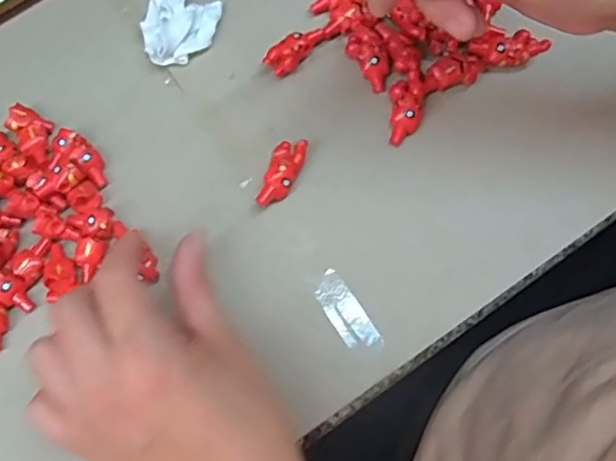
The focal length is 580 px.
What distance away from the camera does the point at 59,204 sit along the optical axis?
0.314m

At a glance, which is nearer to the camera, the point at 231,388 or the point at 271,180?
the point at 231,388

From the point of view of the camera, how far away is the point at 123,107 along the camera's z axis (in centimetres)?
33.9

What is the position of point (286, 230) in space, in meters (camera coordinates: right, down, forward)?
(-0.012, 0.000, 0.317)

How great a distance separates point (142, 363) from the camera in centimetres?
22.1

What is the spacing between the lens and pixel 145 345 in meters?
0.223

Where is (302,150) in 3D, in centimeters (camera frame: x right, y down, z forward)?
(-0.4, -4.4, 32.2)

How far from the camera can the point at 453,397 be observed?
390 mm

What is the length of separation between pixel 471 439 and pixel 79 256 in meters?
0.247

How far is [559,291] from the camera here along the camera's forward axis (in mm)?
430

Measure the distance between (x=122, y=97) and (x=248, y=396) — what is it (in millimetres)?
196

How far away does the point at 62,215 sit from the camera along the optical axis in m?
0.310

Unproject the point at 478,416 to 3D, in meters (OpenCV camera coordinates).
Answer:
(0.100, 0.109, 0.361)

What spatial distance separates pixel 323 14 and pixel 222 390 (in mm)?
236

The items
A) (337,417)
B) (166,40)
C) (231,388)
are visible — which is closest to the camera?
(231,388)

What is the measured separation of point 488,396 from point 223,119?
229mm

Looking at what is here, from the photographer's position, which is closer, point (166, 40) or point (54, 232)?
point (54, 232)

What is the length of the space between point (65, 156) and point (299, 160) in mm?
133

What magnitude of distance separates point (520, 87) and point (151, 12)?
0.760 feet

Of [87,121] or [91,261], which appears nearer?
[91,261]

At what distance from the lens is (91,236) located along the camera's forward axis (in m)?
0.300

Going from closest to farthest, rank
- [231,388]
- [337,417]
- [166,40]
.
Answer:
1. [231,388]
2. [337,417]
3. [166,40]

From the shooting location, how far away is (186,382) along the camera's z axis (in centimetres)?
22.6
